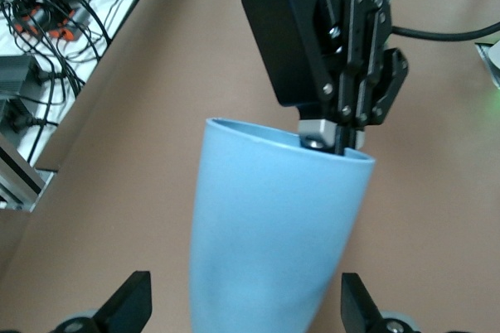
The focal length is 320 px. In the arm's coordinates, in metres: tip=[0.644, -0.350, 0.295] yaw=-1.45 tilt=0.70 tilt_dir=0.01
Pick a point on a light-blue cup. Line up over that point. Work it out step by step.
Light-blue cup: at (279, 202)
Spot straight below the gripper: (246, 294)
Offset right in the picture ≈ 0.016 m
Offset up in the picture ≈ 0.038 m
Picture right, in the arm's axes = (cos(yaw), sin(yaw)) = (cos(-1.45), sin(-1.45)) = (0.121, -0.993)
Picture up, in the arm's axes = (-sin(yaw), cos(yaw)) = (0.993, 0.121)
Move = offset right × picture right + offset up × picture up = 0.016 × (0.121, -0.993) + 0.038 × (0.993, 0.121) = (0.040, -0.011) m
Goal = tip + move = (0.644, -0.350) + (0.040, -0.011) = (0.684, -0.361) m
Length of the move = √(0.040² + (-0.011)²) = 0.041 m
Lined up to begin with (within 0.02 m)? 0.041 ≥ 0.02, so no
